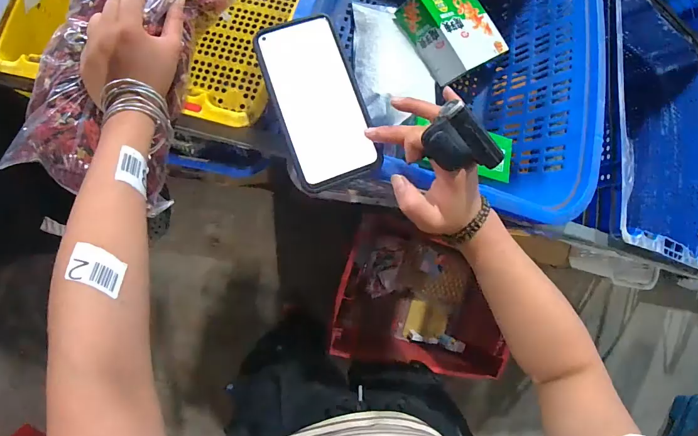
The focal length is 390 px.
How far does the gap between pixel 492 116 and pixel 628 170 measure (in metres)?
0.48

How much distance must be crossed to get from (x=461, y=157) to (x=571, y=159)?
0.950 feet

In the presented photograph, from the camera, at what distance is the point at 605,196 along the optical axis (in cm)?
53.8

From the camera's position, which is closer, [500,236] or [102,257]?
[102,257]

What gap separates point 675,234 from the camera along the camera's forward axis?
0.68m

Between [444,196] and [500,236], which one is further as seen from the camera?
[500,236]

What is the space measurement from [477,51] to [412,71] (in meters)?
0.12

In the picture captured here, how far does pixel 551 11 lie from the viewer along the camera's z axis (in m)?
0.54

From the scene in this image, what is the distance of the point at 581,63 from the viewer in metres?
0.48

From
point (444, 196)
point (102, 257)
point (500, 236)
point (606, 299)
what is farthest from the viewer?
point (606, 299)

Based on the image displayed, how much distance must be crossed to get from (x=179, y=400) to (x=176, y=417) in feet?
0.24

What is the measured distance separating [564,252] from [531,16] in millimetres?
1302

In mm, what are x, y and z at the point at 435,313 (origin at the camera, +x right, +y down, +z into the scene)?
(323, 365, 1409)

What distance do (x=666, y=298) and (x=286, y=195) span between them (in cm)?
219.2

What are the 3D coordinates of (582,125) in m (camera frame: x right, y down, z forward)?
(0.326, -0.126, 0.459)

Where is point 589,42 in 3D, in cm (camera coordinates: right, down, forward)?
(36.2, -26.2, 45.8)

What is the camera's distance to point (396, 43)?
0.61m

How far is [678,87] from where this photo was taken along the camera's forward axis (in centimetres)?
72.4

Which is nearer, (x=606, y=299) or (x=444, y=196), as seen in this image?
(x=444, y=196)

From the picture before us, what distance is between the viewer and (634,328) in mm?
1682

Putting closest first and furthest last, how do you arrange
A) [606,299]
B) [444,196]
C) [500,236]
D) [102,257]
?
[102,257] → [444,196] → [500,236] → [606,299]

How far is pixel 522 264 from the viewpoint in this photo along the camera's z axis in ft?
1.12

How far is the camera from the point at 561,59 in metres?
0.52
